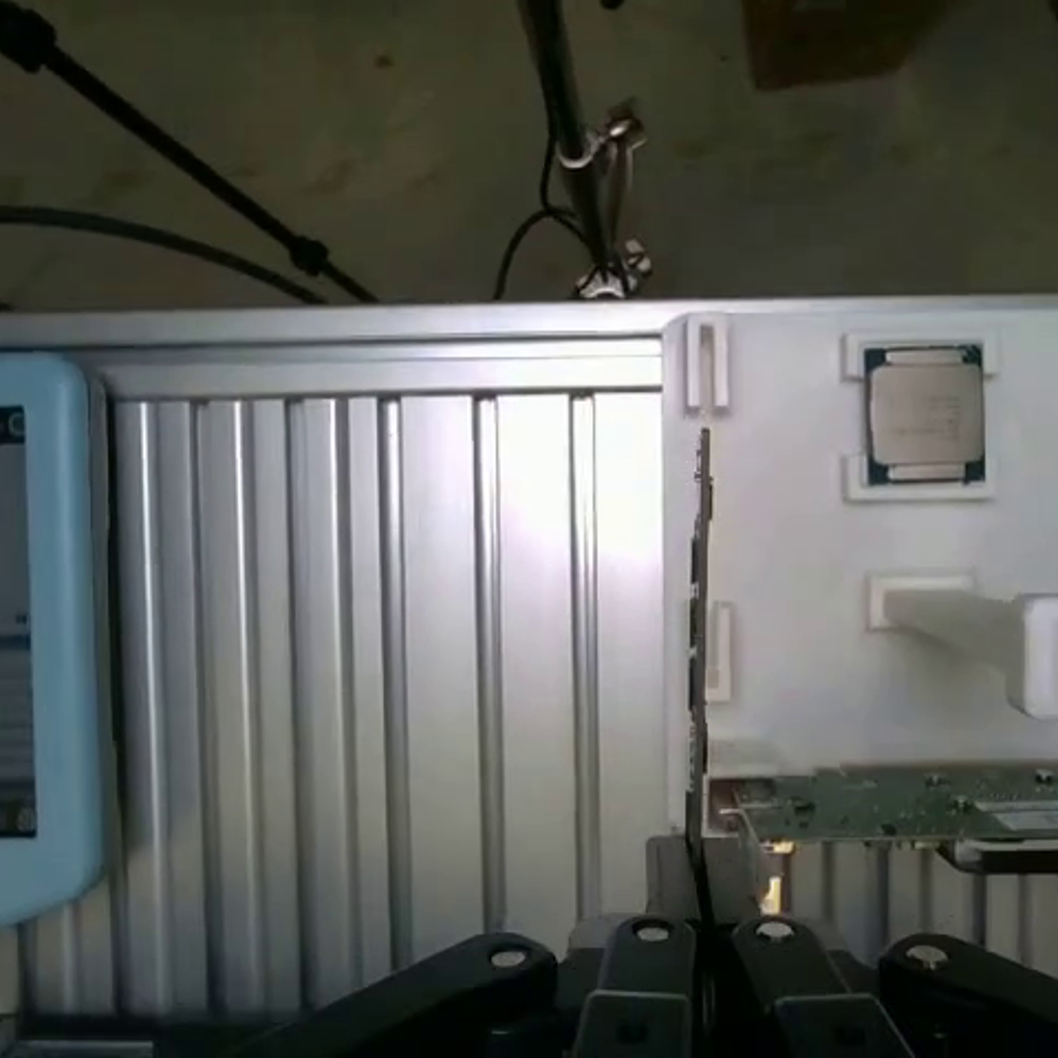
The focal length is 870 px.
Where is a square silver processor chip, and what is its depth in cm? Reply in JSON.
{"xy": [924, 391], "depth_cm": 32.6}
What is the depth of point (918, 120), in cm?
117.3
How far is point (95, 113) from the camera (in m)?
1.197
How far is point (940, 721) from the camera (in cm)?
33.9
